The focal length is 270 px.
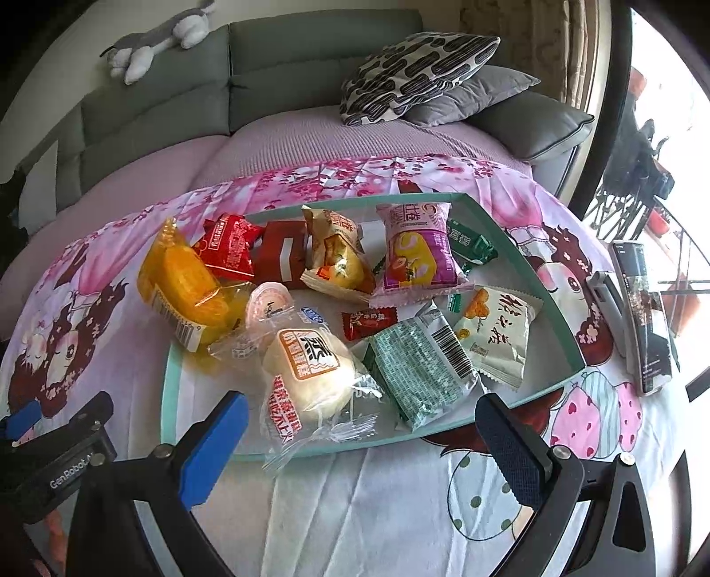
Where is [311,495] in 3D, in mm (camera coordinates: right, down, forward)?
(-28, 107, 132)

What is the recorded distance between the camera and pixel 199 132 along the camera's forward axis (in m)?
0.700

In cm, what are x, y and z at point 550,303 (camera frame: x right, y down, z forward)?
(15.5, -0.7, 18.3)

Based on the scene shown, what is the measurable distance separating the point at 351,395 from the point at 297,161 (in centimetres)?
42.2

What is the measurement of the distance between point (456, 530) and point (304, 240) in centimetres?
24.6

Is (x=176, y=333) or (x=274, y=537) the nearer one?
(x=274, y=537)

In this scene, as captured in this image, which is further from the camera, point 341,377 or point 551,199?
point 551,199

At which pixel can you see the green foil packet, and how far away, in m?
(417,373), 0.151 m

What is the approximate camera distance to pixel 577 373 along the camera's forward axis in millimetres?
140

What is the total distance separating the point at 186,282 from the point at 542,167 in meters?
0.770

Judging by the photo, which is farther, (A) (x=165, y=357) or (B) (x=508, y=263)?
(B) (x=508, y=263)

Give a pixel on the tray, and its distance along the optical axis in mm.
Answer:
(546, 326), 184 mm

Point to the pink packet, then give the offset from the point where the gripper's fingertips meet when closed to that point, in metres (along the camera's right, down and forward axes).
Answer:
(417,258), offset (0.035, -0.071, 0.037)

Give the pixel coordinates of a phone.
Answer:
(644, 306)

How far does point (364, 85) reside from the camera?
46.1 centimetres

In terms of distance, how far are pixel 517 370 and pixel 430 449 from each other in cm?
7.9

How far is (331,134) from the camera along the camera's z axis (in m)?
0.467

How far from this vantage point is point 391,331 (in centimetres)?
16.5

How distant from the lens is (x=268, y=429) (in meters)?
0.117

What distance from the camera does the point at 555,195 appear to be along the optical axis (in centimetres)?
59.5

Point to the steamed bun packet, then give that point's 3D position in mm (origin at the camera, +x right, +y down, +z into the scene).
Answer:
[311,377], at (-24, 31, 128)

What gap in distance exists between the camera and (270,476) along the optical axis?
13.8cm
